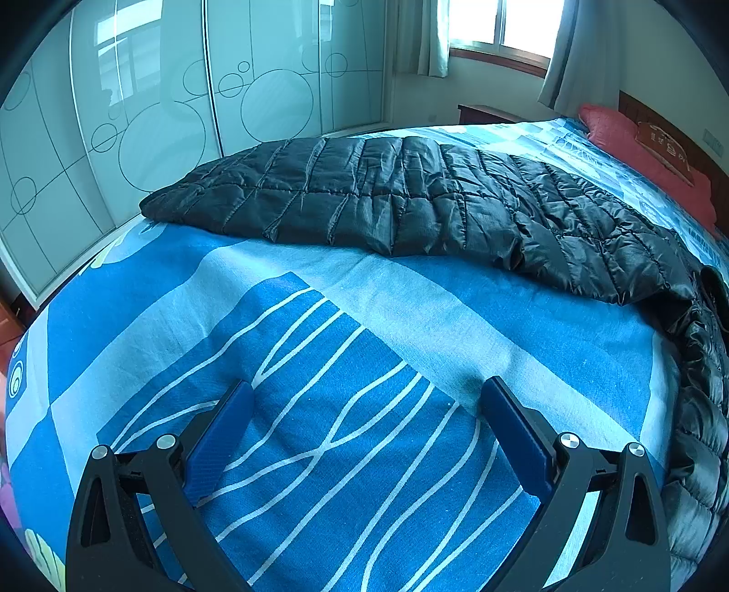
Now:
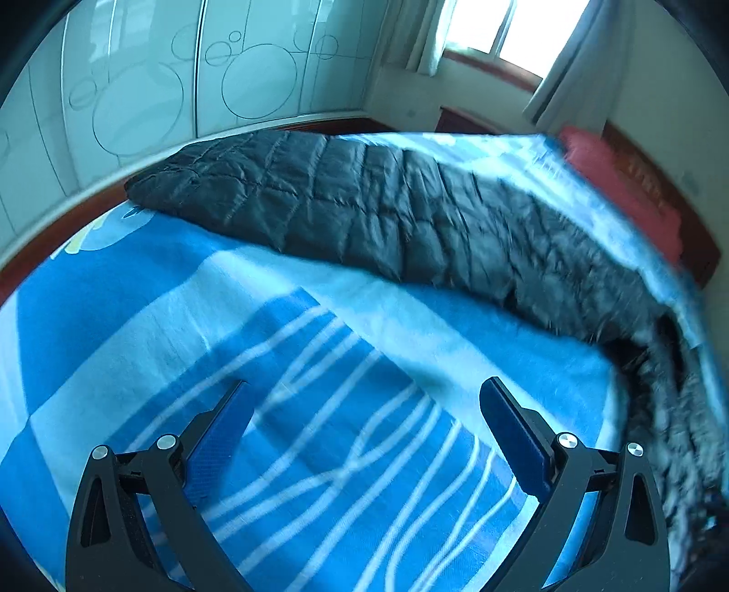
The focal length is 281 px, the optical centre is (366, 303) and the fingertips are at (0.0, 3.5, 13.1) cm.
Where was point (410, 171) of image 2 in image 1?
[408, 155]
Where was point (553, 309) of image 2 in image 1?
[573, 269]
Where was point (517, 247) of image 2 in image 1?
[527, 210]
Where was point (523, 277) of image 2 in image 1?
[532, 236]
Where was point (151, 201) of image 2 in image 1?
[162, 215]
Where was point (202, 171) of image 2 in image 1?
[208, 184]
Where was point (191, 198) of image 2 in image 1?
[195, 207]
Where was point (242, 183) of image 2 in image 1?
[242, 188]
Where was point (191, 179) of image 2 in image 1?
[197, 191]
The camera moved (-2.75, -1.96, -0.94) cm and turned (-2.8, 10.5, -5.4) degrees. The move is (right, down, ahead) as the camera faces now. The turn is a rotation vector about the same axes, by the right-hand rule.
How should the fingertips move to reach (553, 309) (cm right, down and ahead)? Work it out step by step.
In image 1: (573, 269)
Lens distortion: too large to triangulate
Depth ≈ 15.5 cm
Right of the camera ≈ 12.3 cm
Down from the camera ≈ 0.4 cm
Offset = (right, down, depth) - fingertips = (12.3, 0.4, 15.5) - (0.0, 3.5, 13.1) = (12.3, -3.1, 2.4) cm
Between the fingers? no
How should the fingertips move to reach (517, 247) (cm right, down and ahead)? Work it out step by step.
In image 1: (527, 210)
Lens distortion: too large to triangulate
Depth ≈ 18.0 cm
Right of the camera ≈ 11.0 cm
Down from the camera ≈ -4.1 cm
Offset = (right, down, depth) - fingertips = (11.0, -4.1, 18.0) - (0.0, 3.5, 13.1) = (11.0, -7.6, 4.9) cm
Between the fingers? no
